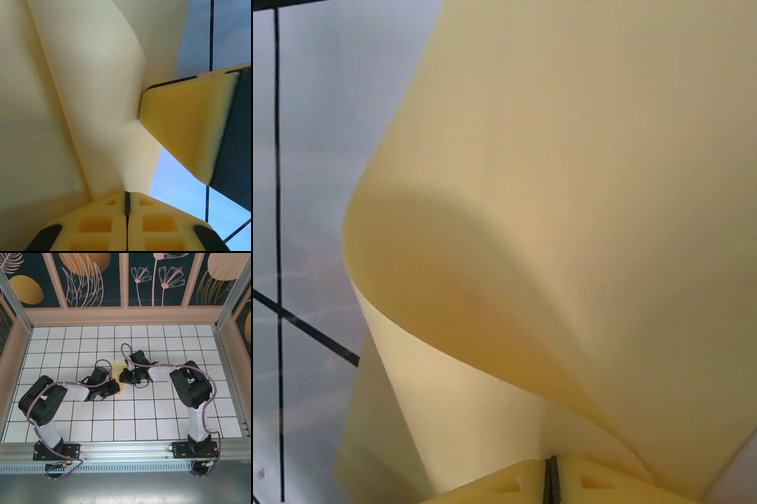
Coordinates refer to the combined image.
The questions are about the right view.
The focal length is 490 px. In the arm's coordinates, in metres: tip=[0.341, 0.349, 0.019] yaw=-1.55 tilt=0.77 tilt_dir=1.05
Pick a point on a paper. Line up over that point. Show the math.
Paper: pixel (666, 186)
Spot straight below the gripper: (572, 472)
Gap right in the image ≈ 0.021 m
Gap up in the image ≈ 0.054 m
Image right, in the arm's axes = (cos(yaw), sin(yaw)) = (cos(-1.55), sin(-1.55)) = (0.021, -1.000)
Image up, in the arm's axes = (-sin(yaw), cos(yaw)) = (1.000, 0.021)
Move = gap right × image right + gap up × image up = 0.021 × (0.021, -1.000) + 0.054 × (1.000, 0.021) = (0.054, -0.020) m
New position = tip + move = (0.341, 0.349) + (0.054, -0.020) = (0.395, 0.329) m
Distance to move = √(0.054² + (-0.020)²) = 0.058 m
Lined up before moving (within 0.02 m)? 0.058 ≥ 0.02, so no
